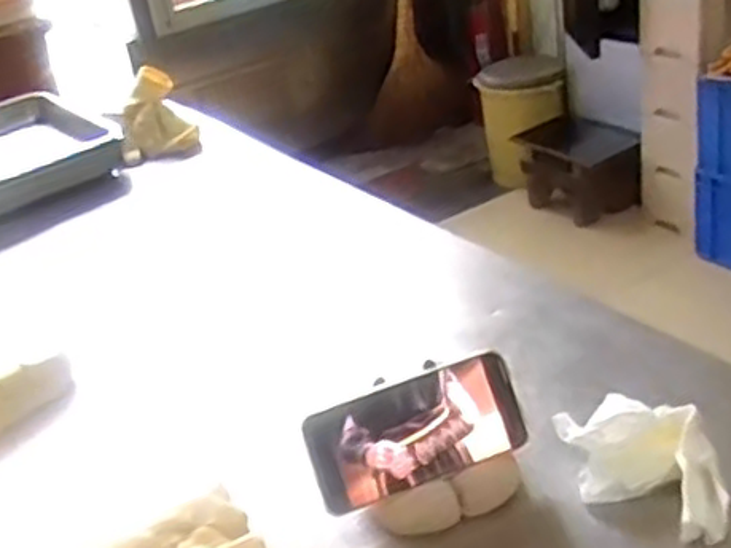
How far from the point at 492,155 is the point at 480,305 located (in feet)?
6.388

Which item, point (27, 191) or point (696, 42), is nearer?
point (27, 191)

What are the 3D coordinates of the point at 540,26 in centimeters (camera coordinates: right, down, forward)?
(52.3, -74.1, 280.8)

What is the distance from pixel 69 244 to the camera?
4.080 ft

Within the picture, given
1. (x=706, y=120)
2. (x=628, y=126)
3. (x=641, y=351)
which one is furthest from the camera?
(x=628, y=126)

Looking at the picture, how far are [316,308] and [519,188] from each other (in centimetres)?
190.8

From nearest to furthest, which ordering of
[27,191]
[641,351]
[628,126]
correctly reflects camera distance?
[641,351], [27,191], [628,126]

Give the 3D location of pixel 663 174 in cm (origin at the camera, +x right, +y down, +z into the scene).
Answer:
(74.5, -24.9, 236.3)

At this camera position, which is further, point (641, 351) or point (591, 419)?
point (641, 351)

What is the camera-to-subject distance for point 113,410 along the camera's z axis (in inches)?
34.18

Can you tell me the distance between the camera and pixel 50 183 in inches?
53.89

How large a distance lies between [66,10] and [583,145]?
151.5 cm

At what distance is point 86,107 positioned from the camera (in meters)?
2.697

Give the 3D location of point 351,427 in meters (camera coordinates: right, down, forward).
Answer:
(-0.010, 0.107, 0.646)

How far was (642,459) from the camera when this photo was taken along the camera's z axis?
25.32 inches

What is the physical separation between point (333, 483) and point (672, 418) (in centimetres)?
23.8

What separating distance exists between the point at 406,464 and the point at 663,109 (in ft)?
6.207

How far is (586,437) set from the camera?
66.4cm

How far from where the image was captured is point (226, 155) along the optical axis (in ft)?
4.673

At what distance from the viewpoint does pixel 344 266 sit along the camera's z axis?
3.403ft

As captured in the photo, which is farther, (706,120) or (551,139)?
(551,139)

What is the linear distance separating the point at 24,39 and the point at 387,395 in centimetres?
164.3

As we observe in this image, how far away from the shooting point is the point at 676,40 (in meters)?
2.219
